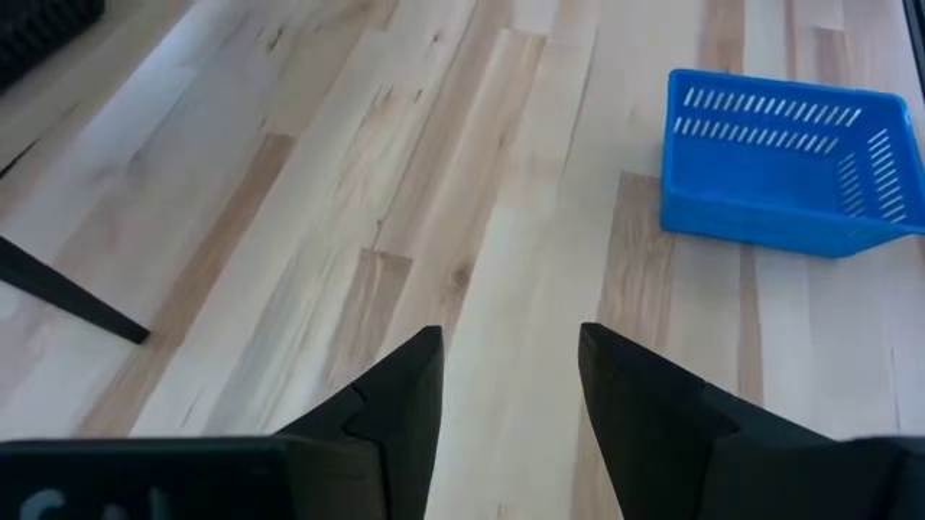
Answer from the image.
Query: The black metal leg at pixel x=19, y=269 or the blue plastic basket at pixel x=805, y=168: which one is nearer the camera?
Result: the black metal leg
